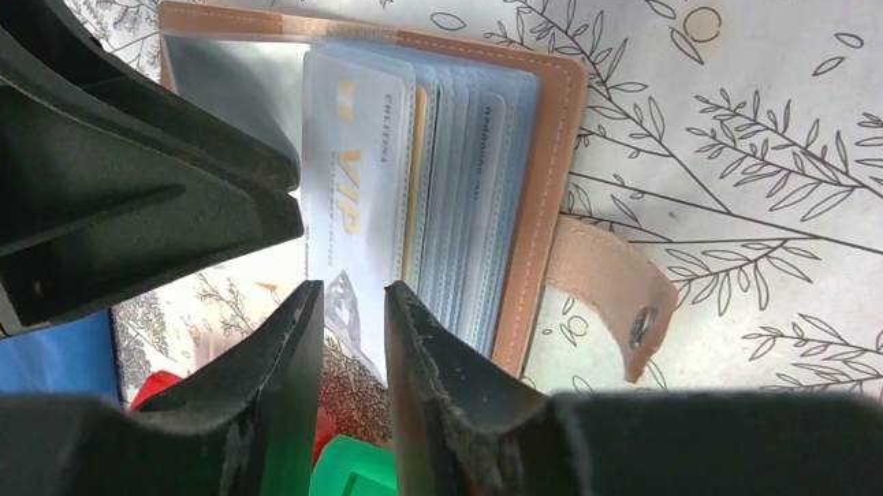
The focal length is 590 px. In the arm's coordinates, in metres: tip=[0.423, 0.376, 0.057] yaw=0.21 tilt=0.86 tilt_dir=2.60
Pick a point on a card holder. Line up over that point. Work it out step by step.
Card holder: at (565, 254)
Where the gripper would land: (401, 266)
Error right in the image ≈ 0.035 m
Error up in the image ≈ 0.004 m
Image right, in the arm's axes = (cos(yaw), sin(yaw)) = (cos(0.21), sin(0.21)) = (0.978, 0.208)
Image up, in the arm's axes = (-sin(yaw), cos(yaw)) = (-0.208, 0.978)
Move = error right × image right + error up × image up = 0.035 × (0.978, 0.208) + 0.004 × (-0.208, 0.978) = (0.033, 0.011) m
New position = tip + move = (0.423, 0.376) + (0.033, 0.011) = (0.456, 0.387) m
Distance to move = √(0.033² + 0.011²) = 0.035 m
Lined up before the move (within 0.02 m)? 0.035 ≥ 0.02, so no
